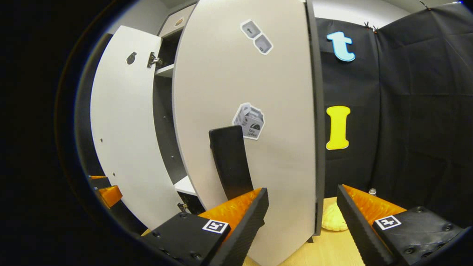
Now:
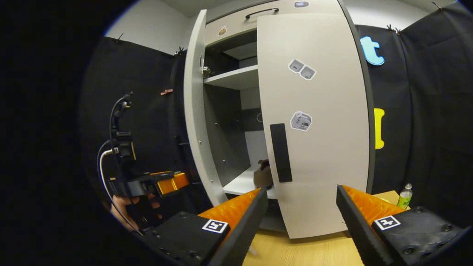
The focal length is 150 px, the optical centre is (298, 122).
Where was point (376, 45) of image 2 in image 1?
[348, 41]
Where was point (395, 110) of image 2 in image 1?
[362, 109]
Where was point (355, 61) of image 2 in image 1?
[305, 49]
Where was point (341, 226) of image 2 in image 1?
[293, 233]
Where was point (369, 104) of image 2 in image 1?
[317, 100]
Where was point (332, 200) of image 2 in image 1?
[275, 206]
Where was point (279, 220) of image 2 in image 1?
hidden
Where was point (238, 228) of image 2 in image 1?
on the gripper
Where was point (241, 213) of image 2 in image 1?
on the gripper
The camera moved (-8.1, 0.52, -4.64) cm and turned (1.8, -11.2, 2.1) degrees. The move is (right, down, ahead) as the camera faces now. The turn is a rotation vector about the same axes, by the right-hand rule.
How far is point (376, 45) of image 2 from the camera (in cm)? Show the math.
Match in image 1: (348, 41)
Lens distortion: too large to triangulate
Estimated depth ≈ 90.5 cm
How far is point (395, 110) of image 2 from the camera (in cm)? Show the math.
Match in image 1: (362, 109)
Lens distortion: too large to triangulate
Estimated depth ≈ 95.2 cm
